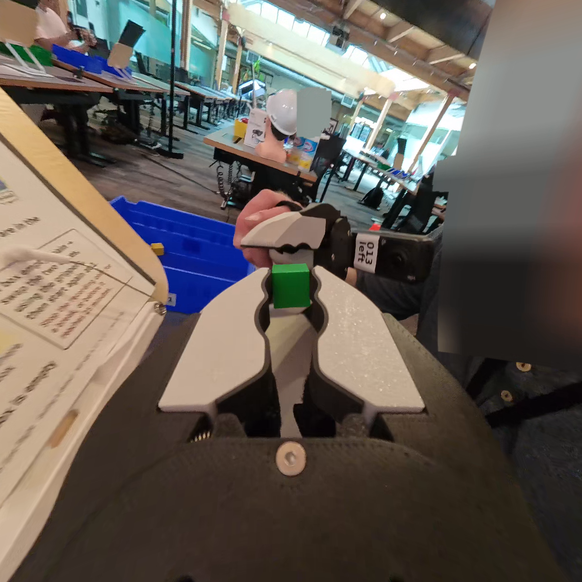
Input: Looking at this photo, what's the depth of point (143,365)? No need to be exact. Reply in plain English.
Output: Roughly 0.07 m.
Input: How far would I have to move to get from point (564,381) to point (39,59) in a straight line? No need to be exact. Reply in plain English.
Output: Approximately 3.46 m.
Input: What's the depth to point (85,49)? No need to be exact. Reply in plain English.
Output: Its depth is about 2.49 m.
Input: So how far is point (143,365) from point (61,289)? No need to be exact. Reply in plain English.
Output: ~0.14 m
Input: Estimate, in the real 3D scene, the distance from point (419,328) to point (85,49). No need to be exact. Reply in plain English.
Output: Around 4.01 m, point to point.
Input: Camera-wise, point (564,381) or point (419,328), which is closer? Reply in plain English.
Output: Should be point (564,381).
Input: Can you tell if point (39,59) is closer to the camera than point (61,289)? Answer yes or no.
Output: no
